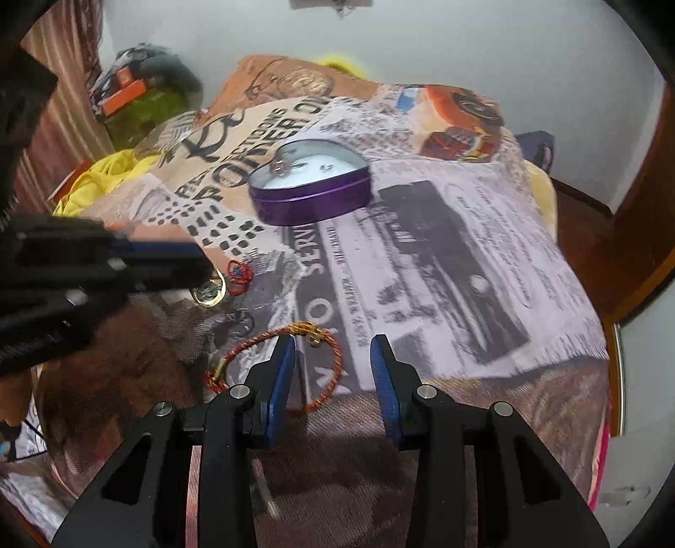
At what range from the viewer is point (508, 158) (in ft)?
1.00

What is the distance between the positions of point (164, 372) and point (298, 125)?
0.32m

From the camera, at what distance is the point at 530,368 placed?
11.1 centimetres

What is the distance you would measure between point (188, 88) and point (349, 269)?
1839 mm

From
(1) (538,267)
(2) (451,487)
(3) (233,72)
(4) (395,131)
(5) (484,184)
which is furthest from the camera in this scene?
(3) (233,72)

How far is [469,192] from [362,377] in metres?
0.20

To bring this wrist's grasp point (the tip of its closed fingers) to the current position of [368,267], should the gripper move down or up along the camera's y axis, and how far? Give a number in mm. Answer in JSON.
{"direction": "up", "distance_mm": 44}

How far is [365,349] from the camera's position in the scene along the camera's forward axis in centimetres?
12.8

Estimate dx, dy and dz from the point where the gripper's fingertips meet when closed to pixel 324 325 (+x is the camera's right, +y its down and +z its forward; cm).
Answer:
(-0.4, -1.1, 1.1)

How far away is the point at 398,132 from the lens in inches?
11.33

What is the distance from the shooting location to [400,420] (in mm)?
68

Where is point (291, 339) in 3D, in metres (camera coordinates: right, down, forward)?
(-0.017, 0.027, 0.115)

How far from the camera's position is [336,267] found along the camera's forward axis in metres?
0.16

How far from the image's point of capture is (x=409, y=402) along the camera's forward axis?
74 millimetres

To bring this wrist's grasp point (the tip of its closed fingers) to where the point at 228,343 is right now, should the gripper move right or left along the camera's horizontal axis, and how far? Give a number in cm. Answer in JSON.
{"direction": "left", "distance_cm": 5.8}

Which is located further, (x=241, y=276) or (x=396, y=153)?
(x=396, y=153)

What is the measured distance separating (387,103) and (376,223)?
50.8 cm

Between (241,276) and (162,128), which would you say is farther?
(162,128)

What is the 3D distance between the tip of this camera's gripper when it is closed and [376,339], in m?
0.03

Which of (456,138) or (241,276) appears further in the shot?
(456,138)

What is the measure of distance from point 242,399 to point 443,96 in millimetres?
705

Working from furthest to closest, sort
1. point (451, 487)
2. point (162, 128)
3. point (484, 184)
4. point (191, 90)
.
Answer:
point (191, 90) > point (162, 128) > point (484, 184) > point (451, 487)

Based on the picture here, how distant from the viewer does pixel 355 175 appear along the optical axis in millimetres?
187

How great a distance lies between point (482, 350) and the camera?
0.12 meters

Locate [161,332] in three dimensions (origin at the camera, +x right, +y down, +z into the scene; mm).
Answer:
(-107, 35, 139)

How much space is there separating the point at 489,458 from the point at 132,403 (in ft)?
0.55

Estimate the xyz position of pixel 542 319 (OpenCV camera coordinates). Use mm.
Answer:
(145, 28, 132)
